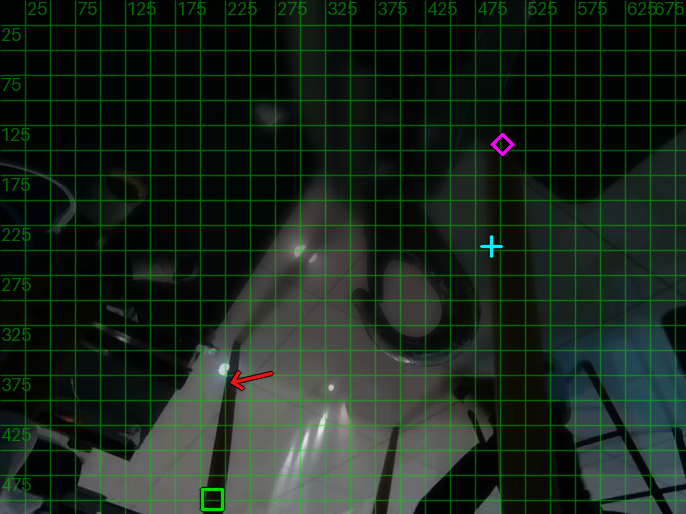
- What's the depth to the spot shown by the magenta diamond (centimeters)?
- 61.5 cm
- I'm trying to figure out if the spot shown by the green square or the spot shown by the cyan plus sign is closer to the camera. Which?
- The spot shown by the cyan plus sign
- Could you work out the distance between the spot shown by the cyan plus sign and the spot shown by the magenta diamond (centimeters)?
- 16.5 cm
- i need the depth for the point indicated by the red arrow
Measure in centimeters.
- 132.4 cm
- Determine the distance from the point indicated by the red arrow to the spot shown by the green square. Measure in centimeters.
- 35.1 cm
